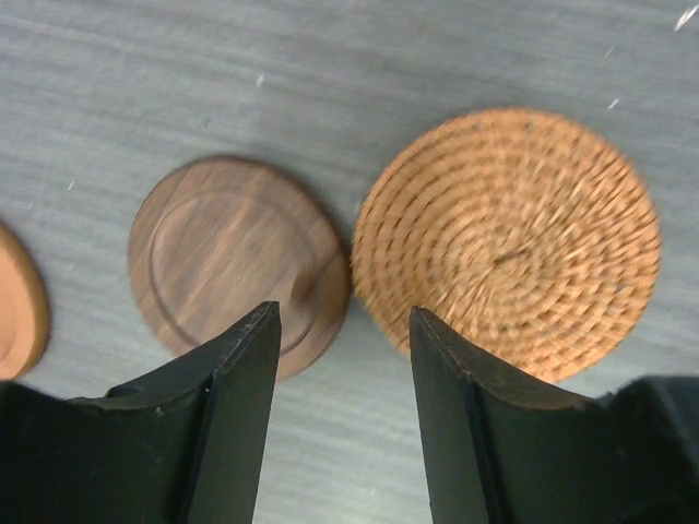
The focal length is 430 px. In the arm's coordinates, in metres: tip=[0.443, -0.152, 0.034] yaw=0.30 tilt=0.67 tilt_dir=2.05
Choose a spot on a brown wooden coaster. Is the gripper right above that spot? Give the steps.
Brown wooden coaster: at (229, 235)
Going straight down, the gripper lands at: (347, 303)
Error right in the image ≈ -0.045 m
Error up in the image ≈ 0.024 m
Image right, in the arm's axes = (cos(yaw), sin(yaw)) = (cos(0.30), sin(0.30)) = (0.955, 0.296)
Image up, in the arm's axes = (-sin(yaw), cos(yaw)) = (-0.296, 0.955)
Move = error right × image right + error up × image up = -0.045 × (0.955, 0.296) + 0.024 × (-0.296, 0.955) = (-0.050, 0.010) m
Target = tip + move = (0.443, -0.152) + (-0.050, 0.010) = (0.393, -0.142) m
Length of the move = √((-0.050)² + 0.010²) = 0.051 m
Lined up (within 0.02 m)? 0.051 ≥ 0.02, so no
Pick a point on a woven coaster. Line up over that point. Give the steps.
Woven coaster: at (510, 224)
Going straight down, the gripper lands at: (347, 303)
Error right in the image ≈ 0.055 m
Error up in the image ≈ 0.031 m
Image right, in the arm's axes = (cos(yaw), sin(yaw)) = (cos(0.30), sin(0.30)) = (0.955, 0.296)
Image up, in the arm's axes = (-sin(yaw), cos(yaw)) = (-0.296, 0.955)
Move = error right × image right + error up × image up = 0.055 × (0.955, 0.296) + 0.031 × (-0.296, 0.955) = (0.043, 0.046) m
Target = tip + move = (0.443, -0.152) + (0.043, 0.046) = (0.486, -0.106) m
Length of the move = √(0.043² + 0.046²) = 0.063 m
Lined up already (within 0.02 m)? 0.063 ≥ 0.02, so no
